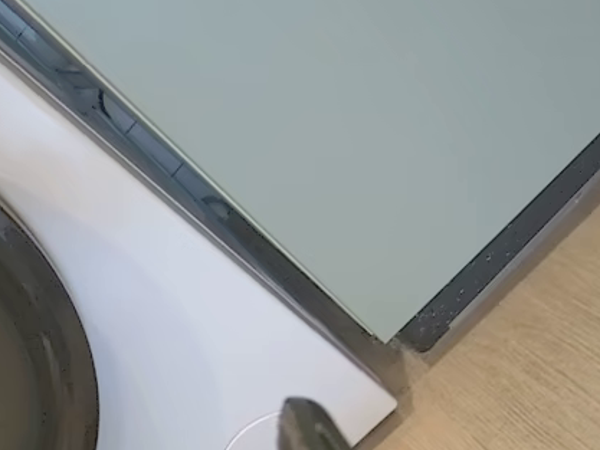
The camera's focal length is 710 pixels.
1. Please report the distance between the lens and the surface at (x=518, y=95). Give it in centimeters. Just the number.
62.9
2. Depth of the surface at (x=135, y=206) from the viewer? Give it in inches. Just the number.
19.5
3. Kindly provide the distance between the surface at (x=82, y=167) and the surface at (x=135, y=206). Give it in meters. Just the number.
0.049
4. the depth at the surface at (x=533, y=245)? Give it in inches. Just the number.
28.8
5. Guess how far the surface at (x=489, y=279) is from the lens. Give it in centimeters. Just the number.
70.8
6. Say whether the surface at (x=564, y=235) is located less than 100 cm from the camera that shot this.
yes
